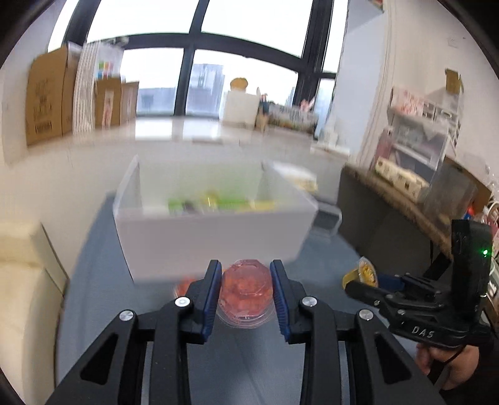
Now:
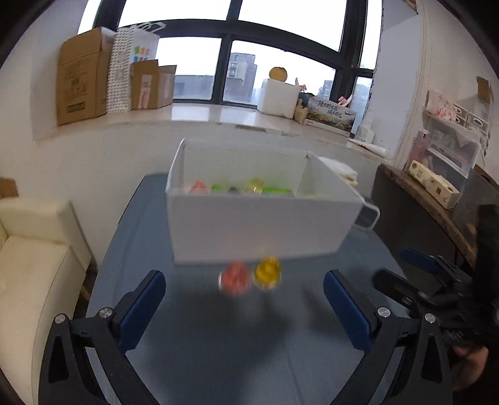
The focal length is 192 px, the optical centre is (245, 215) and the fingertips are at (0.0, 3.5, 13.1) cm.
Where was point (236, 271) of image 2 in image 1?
[187, 286]
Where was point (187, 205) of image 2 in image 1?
[137, 227]
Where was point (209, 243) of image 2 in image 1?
[161, 261]
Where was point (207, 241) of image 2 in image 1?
[159, 260]
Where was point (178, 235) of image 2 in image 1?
[131, 256]
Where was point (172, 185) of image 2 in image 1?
[123, 207]
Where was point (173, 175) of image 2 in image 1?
[125, 197]
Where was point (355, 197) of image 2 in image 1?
[307, 203]
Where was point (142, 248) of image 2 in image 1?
[104, 269]
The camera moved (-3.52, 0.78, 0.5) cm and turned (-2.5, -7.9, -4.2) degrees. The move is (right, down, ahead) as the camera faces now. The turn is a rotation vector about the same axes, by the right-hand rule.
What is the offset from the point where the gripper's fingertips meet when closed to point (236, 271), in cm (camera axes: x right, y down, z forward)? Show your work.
In image 1: (187, 286)
Lens distortion: too large to triangulate
Depth by eye ≈ 23.3 cm
Right of the camera ≈ -1.2 cm
Down from the camera ≈ 7.0 cm
From the fingertips = (right, down, depth) - fingertips = (-1.2, 7.0, 23.3) - (0.0, 3.5, 13.1) = (-1.2, 3.5, 10.2) cm
If I closed now, would that point be between the fingertips? no
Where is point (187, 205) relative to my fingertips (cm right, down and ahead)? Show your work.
In image 1: (137, 227)
Lens distortion: too large to triangulate
Depth by eye ≈ 20.2 cm
Right of the camera ≈ -6.3 cm
Down from the camera ≈ -1.2 cm
From the fingertips = (right, down, depth) - fingertips = (-6.3, -1.2, 20.2) - (0.0, 3.5, 13.1) = (-6.3, -4.7, 7.1) cm
If I closed now, would that point be between the fingertips? no
